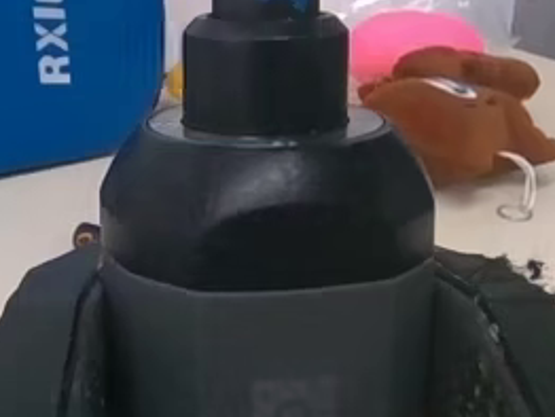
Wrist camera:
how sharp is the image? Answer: a bit soft and blurry
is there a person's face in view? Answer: no, there's no face in view.
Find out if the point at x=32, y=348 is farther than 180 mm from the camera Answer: No
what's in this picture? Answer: a black cylindrical device fills the front of the view, with a blue box, a brown item with a ring on a strap and something bright pink on a white surface behind it.
